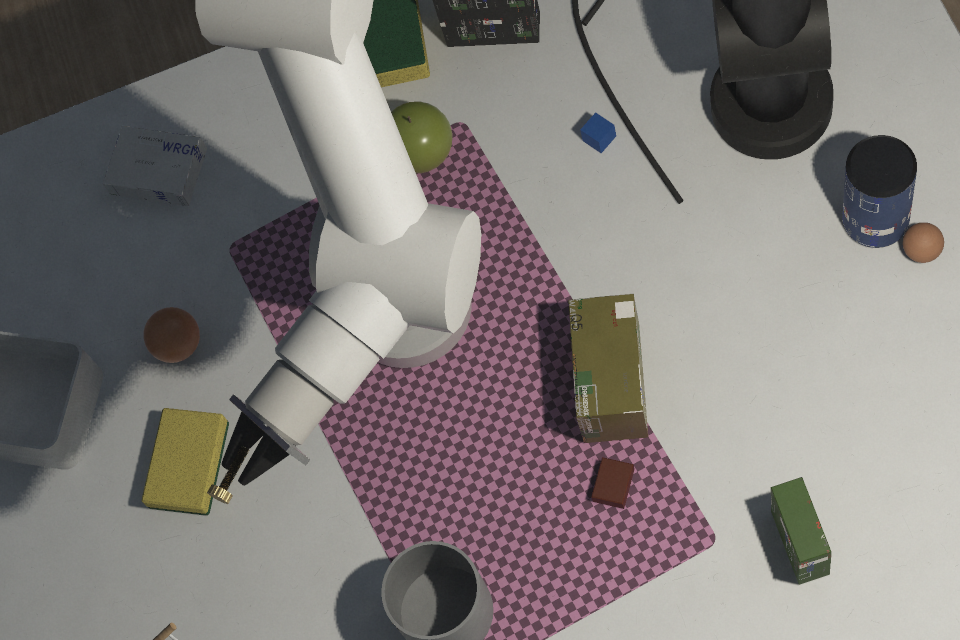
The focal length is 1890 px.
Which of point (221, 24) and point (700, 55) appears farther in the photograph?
point (700, 55)

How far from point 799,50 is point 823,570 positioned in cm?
48.4

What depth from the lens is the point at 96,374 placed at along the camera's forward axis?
193.0 cm

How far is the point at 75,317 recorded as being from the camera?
198.0 centimetres

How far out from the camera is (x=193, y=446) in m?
1.877

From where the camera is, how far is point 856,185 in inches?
69.87

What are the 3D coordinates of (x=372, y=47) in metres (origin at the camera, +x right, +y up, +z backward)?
(-0.114, 0.290, -2.010)

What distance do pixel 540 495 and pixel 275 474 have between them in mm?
267

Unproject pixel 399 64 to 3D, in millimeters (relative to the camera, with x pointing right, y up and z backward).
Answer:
(-85, 270, -1997)

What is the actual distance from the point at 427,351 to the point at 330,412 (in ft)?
0.389

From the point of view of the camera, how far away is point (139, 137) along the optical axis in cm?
202.0

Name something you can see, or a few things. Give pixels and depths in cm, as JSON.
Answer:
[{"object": "block", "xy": [613, 483], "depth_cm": 180.6}]

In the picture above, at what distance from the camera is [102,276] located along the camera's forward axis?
6.541ft

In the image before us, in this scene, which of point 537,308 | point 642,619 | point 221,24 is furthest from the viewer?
point 537,308

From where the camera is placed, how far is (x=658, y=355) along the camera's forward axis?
6.127 feet

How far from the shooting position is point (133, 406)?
6.335ft

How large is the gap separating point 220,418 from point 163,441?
6.1cm

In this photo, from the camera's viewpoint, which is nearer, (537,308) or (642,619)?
(642,619)
